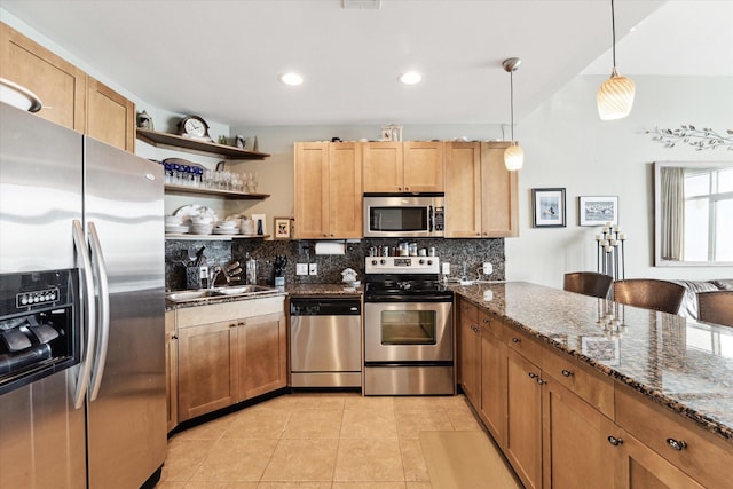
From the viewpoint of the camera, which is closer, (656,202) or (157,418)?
(157,418)

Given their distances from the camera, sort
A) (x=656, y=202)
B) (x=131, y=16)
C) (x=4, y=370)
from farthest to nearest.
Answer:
1. (x=656, y=202)
2. (x=131, y=16)
3. (x=4, y=370)

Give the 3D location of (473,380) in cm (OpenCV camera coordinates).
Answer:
(80, 102, 239)

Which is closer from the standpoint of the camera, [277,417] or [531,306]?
[531,306]

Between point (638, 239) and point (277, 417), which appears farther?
point (638, 239)

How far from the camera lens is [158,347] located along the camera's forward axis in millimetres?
1763

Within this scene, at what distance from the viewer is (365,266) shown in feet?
10.6

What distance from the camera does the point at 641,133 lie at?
3418mm

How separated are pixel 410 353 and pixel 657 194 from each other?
312 cm

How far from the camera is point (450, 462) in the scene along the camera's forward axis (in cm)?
194

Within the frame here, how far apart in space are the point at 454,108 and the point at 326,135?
132 cm

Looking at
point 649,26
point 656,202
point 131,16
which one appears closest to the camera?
point 131,16

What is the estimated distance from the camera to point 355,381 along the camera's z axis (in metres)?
2.80

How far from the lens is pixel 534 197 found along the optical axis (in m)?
3.40

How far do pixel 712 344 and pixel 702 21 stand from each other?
308 cm

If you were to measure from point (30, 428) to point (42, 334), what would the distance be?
31 cm

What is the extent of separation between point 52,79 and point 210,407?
87.0 inches

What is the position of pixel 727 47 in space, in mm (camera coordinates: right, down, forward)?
(3406, -1857, 3016)

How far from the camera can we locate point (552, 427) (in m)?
1.31

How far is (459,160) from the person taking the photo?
3.13m

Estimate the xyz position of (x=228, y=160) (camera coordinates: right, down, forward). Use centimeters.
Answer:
(-146, -88, 337)

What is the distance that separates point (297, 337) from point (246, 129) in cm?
221

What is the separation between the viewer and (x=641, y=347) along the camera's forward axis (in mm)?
1145
